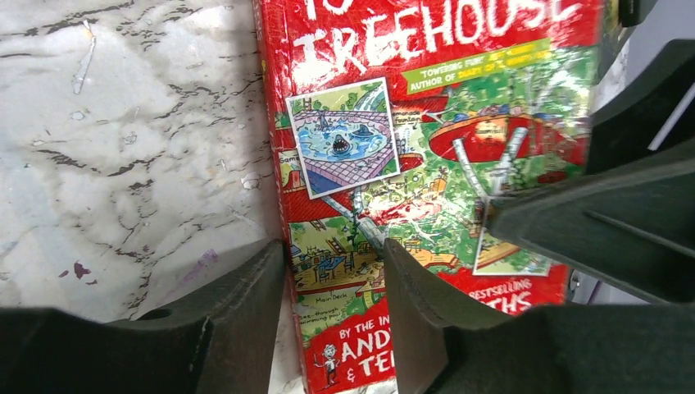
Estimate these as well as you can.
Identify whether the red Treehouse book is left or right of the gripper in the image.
right
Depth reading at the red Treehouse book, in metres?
about 0.136 m
